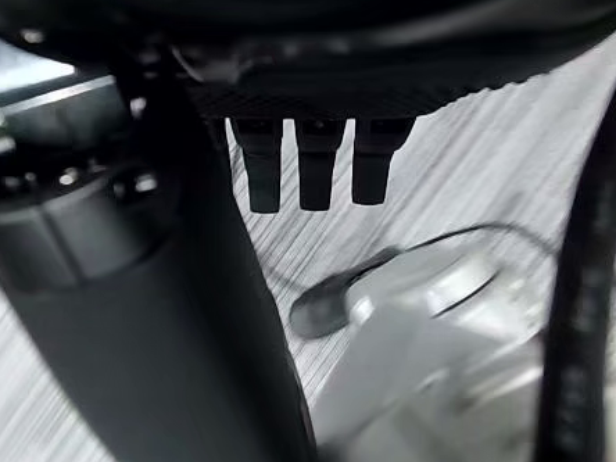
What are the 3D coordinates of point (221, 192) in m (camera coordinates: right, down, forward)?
(-0.013, -0.006, 0.060)

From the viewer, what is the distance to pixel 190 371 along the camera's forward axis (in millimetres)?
63

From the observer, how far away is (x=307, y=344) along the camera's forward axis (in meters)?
0.598

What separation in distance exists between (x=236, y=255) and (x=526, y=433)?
4.20 inches

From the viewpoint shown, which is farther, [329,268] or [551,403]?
[329,268]

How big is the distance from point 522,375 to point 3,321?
2.279 feet

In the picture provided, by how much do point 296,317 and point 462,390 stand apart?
447mm

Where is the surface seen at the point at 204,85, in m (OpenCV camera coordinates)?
(-0.014, -0.020, 0.054)

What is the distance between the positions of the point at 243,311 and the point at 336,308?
0.517 metres

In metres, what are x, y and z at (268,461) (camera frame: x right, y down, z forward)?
(-0.008, 0.047, 0.088)

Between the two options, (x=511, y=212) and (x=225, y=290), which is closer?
(x=225, y=290)

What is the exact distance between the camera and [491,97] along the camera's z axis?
577 mm

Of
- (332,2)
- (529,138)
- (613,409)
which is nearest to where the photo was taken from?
(332,2)

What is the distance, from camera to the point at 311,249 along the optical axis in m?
0.591

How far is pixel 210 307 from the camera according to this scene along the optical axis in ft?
0.198

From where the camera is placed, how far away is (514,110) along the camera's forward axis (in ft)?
1.887

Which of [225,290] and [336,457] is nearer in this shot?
[225,290]

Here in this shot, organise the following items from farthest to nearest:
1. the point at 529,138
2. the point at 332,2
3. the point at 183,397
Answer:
the point at 529,138, the point at 183,397, the point at 332,2

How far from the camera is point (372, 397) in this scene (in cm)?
16.8

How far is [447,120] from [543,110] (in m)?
0.119

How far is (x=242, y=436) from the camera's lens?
7.5 cm

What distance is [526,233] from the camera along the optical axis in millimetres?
578

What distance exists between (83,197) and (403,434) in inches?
5.03
